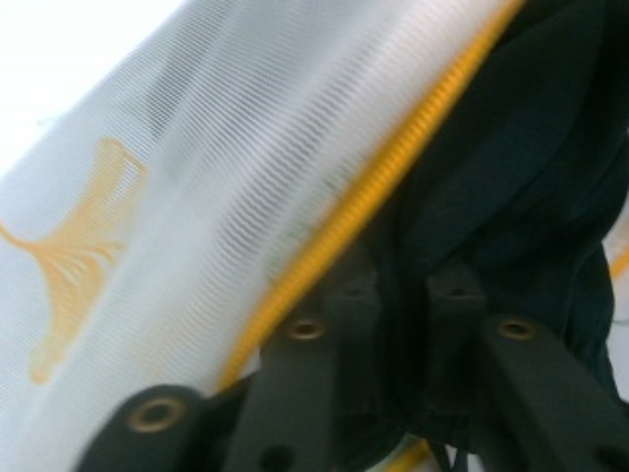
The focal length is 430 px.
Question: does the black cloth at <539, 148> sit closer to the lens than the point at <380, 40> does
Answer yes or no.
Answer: No.

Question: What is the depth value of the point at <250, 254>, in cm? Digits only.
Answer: 8.0

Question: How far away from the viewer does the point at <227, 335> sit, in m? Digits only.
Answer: 0.083

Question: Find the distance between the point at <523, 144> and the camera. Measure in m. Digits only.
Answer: 0.089

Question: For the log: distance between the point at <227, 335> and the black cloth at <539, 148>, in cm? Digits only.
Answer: 7.6

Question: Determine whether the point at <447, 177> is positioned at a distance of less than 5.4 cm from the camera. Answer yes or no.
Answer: No.

